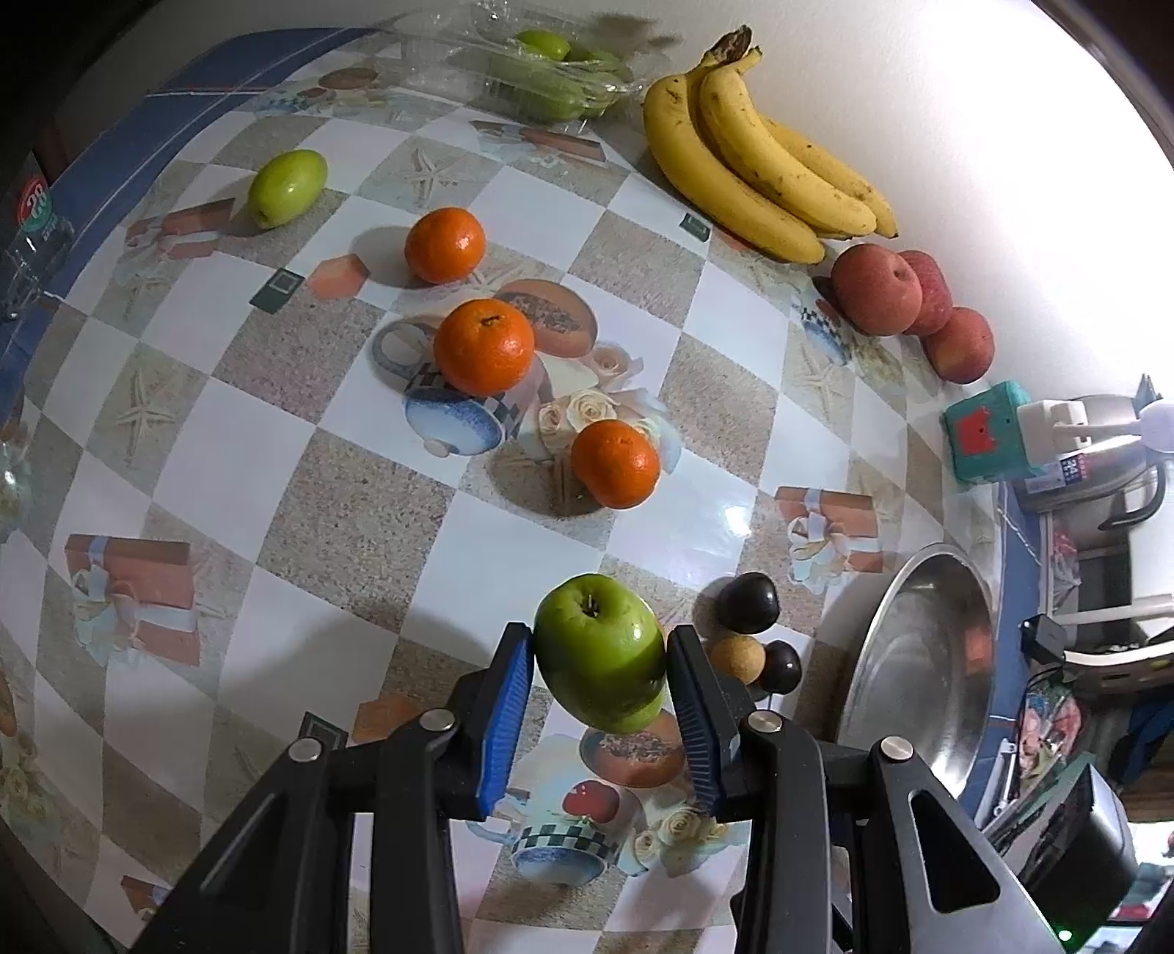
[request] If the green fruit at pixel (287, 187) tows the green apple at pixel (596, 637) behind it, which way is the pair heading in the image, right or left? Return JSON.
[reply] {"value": "left"}
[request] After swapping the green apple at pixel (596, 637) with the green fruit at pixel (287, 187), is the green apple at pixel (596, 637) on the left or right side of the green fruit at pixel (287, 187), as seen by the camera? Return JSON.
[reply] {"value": "left"}
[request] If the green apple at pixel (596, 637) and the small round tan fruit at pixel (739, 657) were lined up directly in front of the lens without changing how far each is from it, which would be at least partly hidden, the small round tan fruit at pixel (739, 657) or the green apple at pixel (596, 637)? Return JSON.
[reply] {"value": "the small round tan fruit"}
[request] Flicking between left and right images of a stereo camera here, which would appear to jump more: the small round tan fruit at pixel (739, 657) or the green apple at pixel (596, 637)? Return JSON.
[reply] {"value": "the green apple"}
